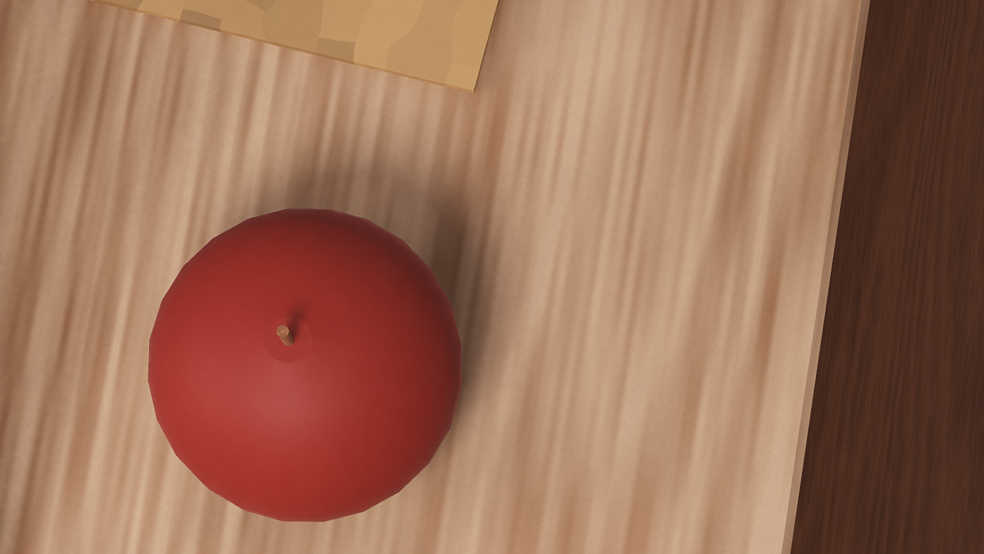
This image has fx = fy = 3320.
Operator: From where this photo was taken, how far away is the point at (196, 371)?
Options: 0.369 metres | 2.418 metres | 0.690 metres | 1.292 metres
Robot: 0.690 metres
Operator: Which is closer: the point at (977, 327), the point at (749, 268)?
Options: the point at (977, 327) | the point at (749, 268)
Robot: the point at (749, 268)
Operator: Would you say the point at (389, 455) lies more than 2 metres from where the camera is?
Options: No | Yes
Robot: No
